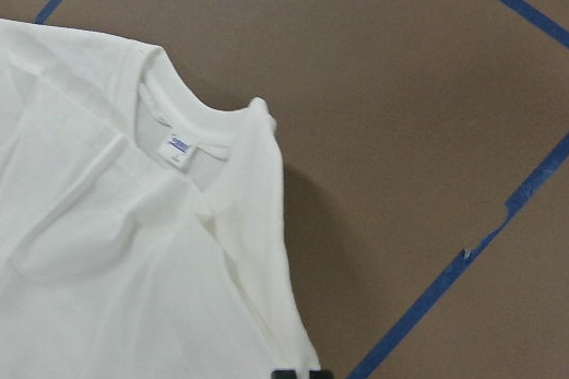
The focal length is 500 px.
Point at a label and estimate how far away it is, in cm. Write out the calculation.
Location: (176, 147)
Edge pixels: (163, 140), (190, 157)
Apparent size = √((190 − 163)² + (157 − 140)²) = 32 px
True size ≈ 2.6 cm
Distance = focal length × true size / apparent size = 500 × 2.6 / 32 = 40.6 cm
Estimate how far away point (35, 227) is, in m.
0.398
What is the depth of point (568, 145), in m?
0.347
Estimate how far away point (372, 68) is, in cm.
38.6
